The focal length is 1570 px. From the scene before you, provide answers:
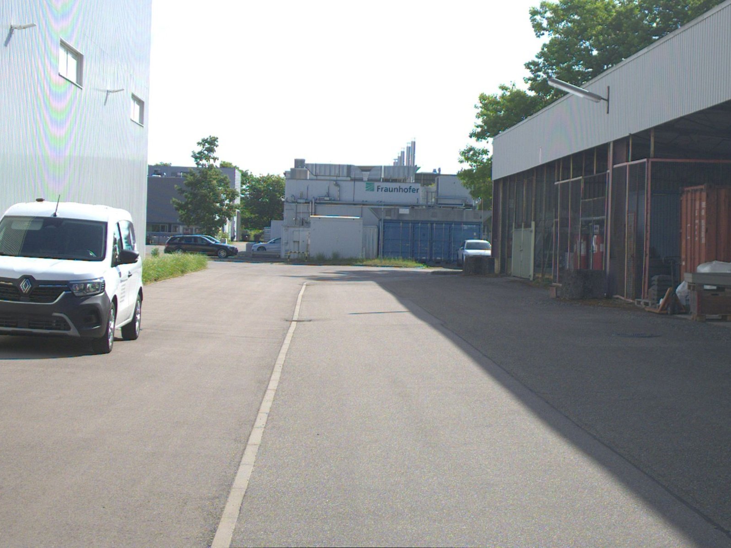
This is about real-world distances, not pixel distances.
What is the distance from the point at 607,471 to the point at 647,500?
1.20 metres

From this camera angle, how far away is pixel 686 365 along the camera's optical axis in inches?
732

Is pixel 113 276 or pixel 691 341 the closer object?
pixel 113 276

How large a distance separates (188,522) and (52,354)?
9.96 m

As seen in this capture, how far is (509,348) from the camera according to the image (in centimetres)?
2107

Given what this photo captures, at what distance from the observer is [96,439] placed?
452 inches

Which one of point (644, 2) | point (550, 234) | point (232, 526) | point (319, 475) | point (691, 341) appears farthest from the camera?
point (644, 2)

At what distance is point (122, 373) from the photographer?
54.1 ft

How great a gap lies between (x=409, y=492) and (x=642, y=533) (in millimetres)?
1929

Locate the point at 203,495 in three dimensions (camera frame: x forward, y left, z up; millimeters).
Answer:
(9397, 971, -1325)

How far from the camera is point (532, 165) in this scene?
56.5 metres

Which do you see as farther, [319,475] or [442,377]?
[442,377]

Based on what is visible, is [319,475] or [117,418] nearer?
[319,475]

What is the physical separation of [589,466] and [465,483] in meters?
1.12

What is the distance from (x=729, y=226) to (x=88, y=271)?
17.4 meters

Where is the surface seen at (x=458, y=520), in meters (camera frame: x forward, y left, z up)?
(8.68, -0.51, -1.36)

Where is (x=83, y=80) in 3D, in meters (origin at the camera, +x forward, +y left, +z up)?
(44.34, 7.99, 5.47)

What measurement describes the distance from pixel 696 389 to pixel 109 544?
9003 mm

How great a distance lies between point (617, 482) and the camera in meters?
9.81

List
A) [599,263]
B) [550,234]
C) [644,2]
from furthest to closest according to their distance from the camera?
[644,2], [550,234], [599,263]

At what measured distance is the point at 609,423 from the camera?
1289 centimetres

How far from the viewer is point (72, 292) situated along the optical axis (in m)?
18.1

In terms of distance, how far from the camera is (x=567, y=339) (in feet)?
75.1
